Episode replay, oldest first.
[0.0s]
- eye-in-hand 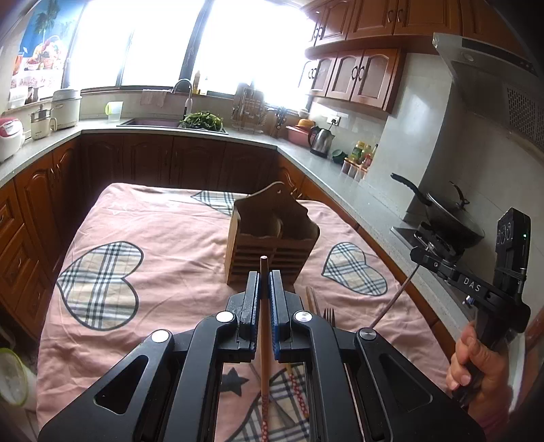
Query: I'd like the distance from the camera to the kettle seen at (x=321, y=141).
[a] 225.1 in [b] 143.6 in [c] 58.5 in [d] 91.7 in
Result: c
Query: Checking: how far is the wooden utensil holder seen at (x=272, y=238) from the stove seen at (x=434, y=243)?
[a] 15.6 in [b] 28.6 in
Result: b
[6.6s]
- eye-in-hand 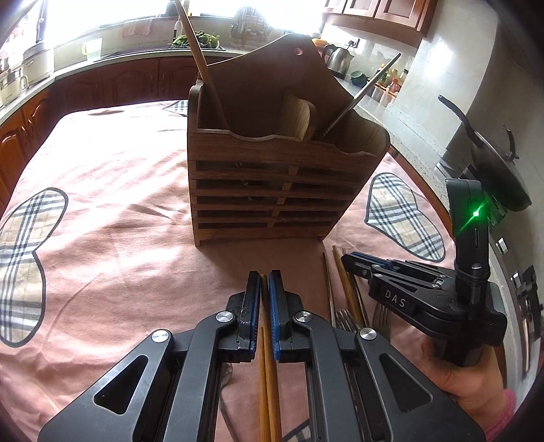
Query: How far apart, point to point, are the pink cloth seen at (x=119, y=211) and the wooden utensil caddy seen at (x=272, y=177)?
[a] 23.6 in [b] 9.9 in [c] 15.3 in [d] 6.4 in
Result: d
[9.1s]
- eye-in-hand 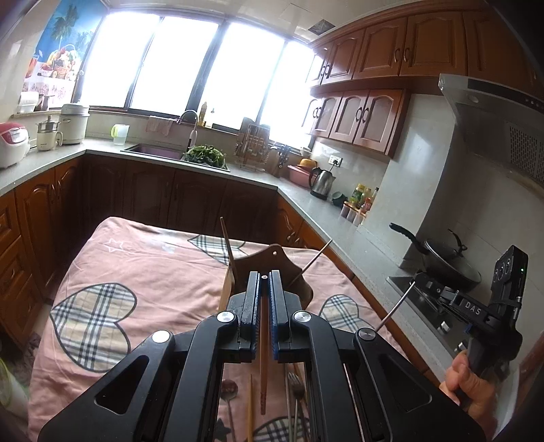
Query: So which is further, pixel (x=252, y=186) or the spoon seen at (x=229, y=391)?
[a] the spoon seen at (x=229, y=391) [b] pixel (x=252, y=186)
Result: b
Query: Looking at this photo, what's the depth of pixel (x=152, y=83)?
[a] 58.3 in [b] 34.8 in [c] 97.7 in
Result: a
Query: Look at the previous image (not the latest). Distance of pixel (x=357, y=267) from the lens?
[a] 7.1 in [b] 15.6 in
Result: a
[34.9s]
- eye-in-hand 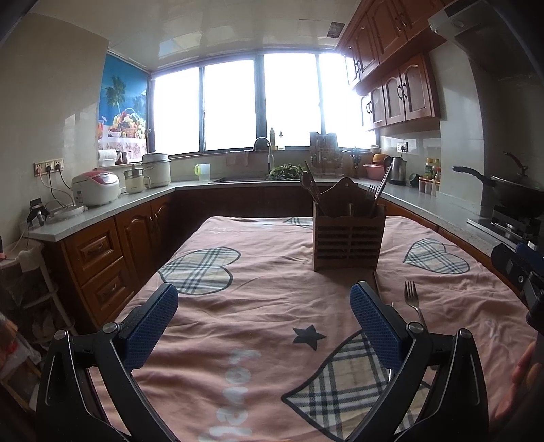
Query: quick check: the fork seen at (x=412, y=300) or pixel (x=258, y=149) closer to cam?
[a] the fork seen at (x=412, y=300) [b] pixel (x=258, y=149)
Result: a
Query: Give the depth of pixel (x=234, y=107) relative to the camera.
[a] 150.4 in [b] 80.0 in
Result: b
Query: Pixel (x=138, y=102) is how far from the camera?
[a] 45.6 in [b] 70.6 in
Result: b
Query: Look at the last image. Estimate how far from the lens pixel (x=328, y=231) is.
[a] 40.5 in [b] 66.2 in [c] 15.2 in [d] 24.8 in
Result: c
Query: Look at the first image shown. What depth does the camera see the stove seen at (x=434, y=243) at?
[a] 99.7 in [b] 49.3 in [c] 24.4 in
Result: c
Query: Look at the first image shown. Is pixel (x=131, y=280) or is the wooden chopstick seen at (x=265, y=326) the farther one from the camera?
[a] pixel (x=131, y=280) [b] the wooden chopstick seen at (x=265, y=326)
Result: a
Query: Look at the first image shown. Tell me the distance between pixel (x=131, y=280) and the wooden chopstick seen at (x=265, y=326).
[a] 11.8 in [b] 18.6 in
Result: a
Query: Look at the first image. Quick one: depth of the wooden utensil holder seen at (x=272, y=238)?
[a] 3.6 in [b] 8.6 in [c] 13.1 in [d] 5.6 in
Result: c
